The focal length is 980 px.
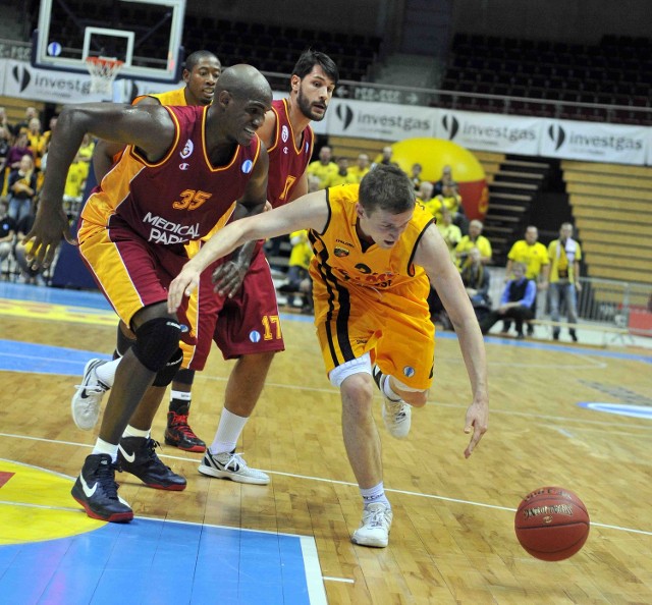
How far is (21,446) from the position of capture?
5105 millimetres

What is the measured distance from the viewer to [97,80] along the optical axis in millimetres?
15266

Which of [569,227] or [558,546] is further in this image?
[569,227]

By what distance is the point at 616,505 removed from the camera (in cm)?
529

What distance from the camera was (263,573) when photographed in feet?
11.5

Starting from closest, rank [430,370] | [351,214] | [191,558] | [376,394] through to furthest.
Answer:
[191,558] < [351,214] < [430,370] < [376,394]

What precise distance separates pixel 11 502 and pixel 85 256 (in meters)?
1.13

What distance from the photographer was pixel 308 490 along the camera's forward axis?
16.4ft

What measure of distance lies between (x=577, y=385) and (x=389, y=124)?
41.0 feet

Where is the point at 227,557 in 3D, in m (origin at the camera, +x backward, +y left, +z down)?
(-3.65, 0.37, 0.95)

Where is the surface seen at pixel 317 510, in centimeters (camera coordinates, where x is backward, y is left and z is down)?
(-459, 4, 97)

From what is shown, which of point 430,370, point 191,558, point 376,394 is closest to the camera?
point 191,558

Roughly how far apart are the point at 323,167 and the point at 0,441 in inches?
529

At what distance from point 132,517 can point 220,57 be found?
23915 millimetres

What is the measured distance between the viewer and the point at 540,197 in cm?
2558

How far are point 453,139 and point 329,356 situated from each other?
18.8 metres

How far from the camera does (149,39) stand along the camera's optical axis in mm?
15695

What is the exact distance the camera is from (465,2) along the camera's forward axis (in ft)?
92.8

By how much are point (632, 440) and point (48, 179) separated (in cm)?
537

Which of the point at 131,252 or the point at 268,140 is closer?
the point at 131,252

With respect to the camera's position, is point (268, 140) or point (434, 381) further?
point (434, 381)

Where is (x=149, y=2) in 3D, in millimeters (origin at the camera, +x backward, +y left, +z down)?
(-15102, 2723, -4622)

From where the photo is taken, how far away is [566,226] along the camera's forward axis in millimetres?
18312
